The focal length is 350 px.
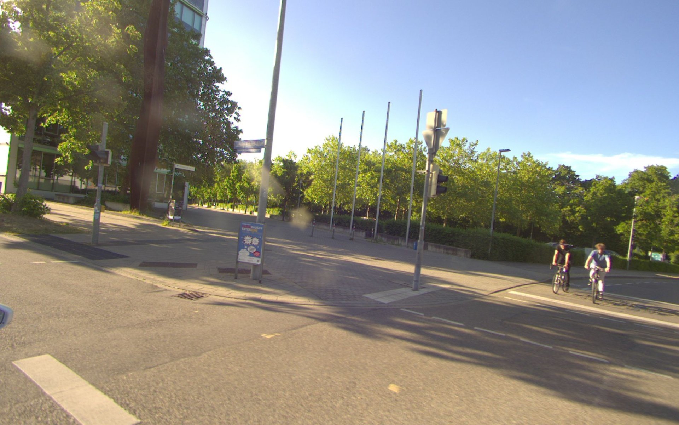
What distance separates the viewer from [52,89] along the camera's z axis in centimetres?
1090

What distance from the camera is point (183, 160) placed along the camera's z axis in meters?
31.9

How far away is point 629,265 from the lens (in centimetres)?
3166

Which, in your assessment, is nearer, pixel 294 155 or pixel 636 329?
pixel 636 329

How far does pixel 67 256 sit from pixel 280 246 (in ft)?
25.3

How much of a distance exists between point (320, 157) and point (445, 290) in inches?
1800

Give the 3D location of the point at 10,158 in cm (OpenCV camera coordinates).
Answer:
(-2552, -473, 2695)

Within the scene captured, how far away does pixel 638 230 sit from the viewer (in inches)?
1338

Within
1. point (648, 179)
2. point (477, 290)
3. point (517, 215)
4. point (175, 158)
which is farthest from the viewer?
point (648, 179)

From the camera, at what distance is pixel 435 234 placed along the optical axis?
76.0 feet

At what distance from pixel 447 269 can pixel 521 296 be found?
4.41 m

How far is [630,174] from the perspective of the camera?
200ft

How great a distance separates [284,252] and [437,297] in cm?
682

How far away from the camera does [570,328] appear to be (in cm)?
713

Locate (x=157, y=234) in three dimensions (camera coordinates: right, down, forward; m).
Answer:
(-7.72, 0.50, 14.70)

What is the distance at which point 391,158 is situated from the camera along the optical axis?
4033 cm

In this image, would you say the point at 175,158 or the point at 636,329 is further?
the point at 175,158

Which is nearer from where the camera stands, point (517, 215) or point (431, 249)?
point (431, 249)

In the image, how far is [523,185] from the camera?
4812cm

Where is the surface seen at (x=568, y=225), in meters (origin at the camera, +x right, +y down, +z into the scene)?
(39.38, 0.64, 60.53)

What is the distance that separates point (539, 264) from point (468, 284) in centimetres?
1501

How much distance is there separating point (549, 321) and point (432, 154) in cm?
456

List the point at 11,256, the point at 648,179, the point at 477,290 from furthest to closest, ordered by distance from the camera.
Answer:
the point at 648,179 → the point at 477,290 → the point at 11,256
